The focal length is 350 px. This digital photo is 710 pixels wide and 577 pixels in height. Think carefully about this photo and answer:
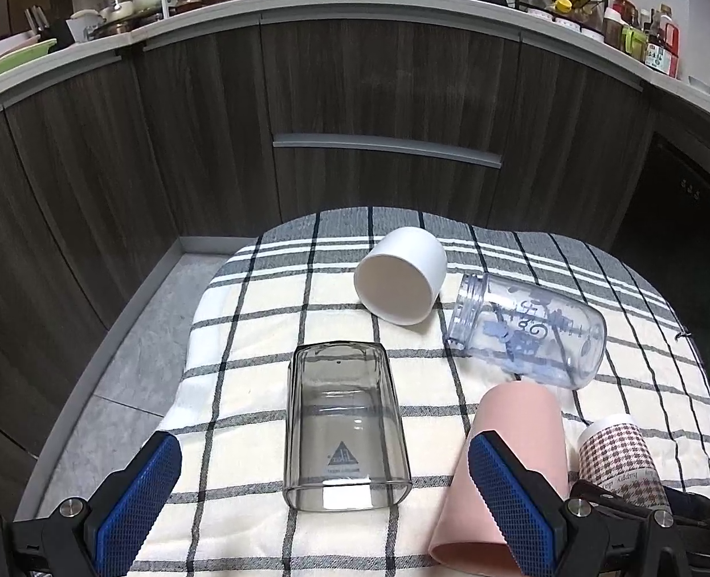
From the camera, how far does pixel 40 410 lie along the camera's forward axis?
512 millimetres

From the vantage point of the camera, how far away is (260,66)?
71.9 centimetres

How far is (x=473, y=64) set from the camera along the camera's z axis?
2.155 feet

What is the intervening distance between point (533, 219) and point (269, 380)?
907 millimetres

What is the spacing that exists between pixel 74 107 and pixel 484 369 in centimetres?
93.3

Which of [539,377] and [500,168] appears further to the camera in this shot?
[500,168]

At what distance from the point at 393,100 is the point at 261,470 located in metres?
0.816

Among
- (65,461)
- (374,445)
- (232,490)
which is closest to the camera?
(232,490)

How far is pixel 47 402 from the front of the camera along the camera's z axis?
21.14 inches

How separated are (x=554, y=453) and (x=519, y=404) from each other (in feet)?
0.120

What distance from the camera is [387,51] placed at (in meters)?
0.672

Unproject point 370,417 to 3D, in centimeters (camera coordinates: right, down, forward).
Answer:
(1.1, 8.7, 22.5)

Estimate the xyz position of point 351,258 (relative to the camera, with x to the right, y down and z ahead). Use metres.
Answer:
(-0.003, -0.031, 0.363)

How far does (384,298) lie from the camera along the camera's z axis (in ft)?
0.942

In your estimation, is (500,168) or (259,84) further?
(500,168)

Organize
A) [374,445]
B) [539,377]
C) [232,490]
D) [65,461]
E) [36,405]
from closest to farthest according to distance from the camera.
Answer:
[232,490]
[374,445]
[539,377]
[36,405]
[65,461]

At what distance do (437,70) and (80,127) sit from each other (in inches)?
33.03

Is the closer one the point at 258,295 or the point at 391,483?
the point at 391,483

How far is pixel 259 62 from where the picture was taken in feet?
2.333

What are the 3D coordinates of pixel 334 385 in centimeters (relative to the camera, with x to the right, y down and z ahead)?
(-1.4, 6.7, 23.7)

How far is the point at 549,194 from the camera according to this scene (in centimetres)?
83.3

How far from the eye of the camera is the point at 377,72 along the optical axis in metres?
0.712

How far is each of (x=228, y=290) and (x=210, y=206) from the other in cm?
81.9
